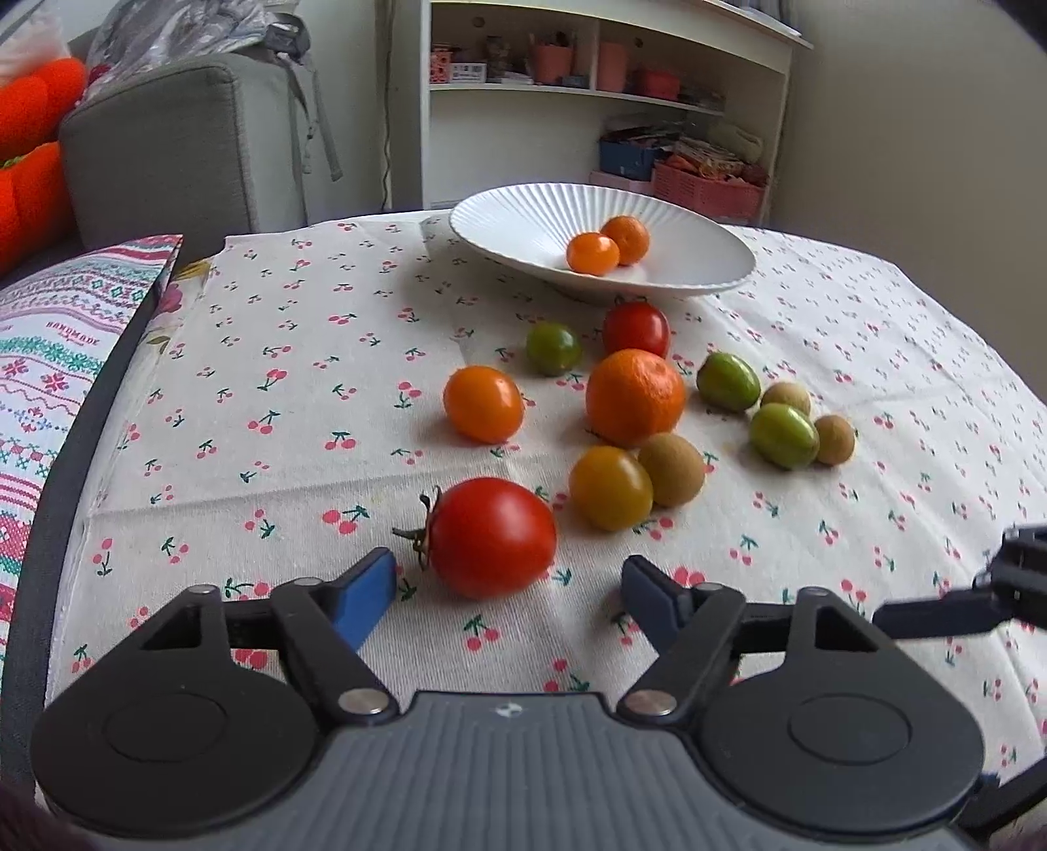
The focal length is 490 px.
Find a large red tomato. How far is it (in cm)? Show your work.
Position in the image: (491, 537)
Edges: (436, 573), (541, 499)
Apparent size = sqrt((541 - 436)^2 + (573 - 499)^2) = 128 px
True size ≈ 3.9 cm
Depth = focal length * true size / apparent size = 490 * 3.9 / 128 = 14.9 cm
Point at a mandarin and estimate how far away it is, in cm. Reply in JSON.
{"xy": [635, 397], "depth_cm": 18.7}
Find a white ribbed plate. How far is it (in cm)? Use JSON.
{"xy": [524, 223], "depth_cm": 34.1}
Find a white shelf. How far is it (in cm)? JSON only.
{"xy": [589, 86], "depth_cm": 96.4}
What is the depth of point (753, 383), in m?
0.217
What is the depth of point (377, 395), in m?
0.226
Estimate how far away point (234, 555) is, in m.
0.155
